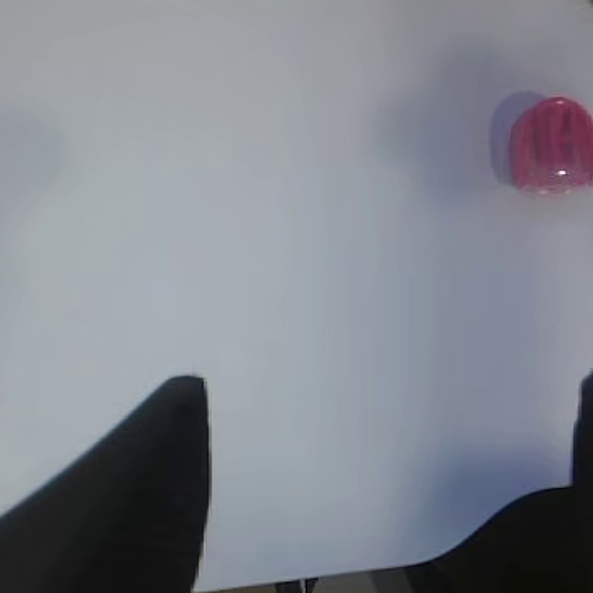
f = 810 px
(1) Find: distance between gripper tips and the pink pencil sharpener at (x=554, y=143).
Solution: 24.9 cm
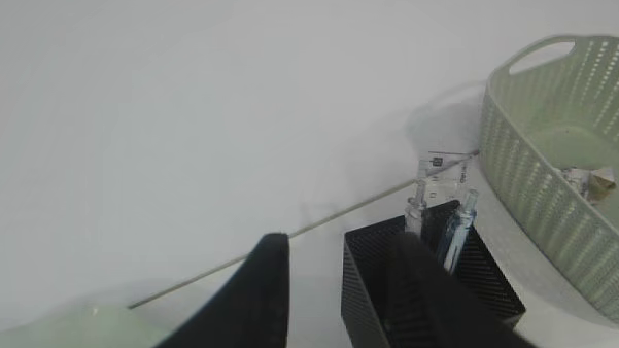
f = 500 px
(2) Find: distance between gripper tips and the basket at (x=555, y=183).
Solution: 25.1 cm
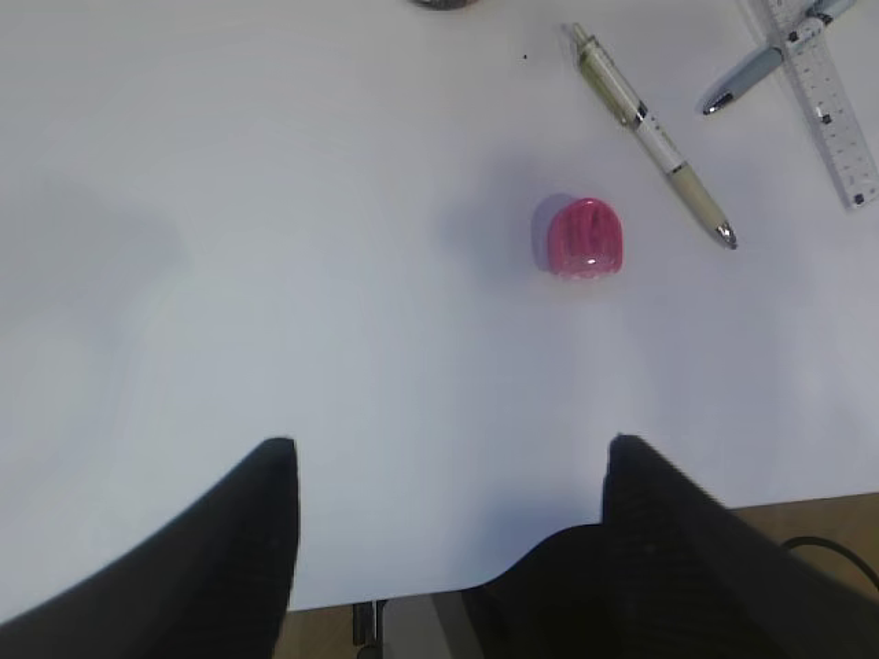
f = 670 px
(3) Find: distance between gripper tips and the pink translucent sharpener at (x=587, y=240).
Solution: 24.8 cm
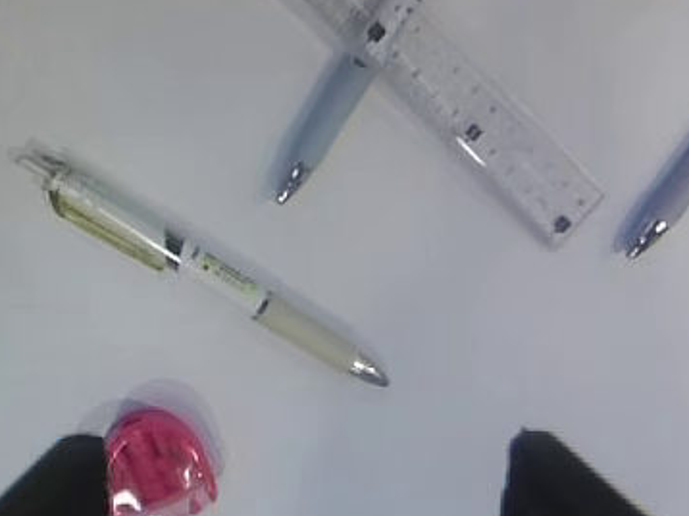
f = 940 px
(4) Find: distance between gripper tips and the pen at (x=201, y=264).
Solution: 20.6 cm
